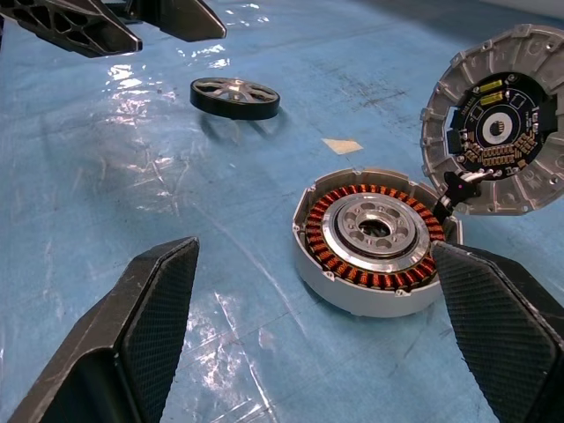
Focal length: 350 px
the spot at [179, 293] depth value = 9 cm
camera range to the spot at [331, 129] = 32 cm
shallower of the spot at [251, 274] and the spot at [129, 159] = the spot at [251, 274]
line length the spot at [508, 241] to the spot at [251, 274] = 16 cm
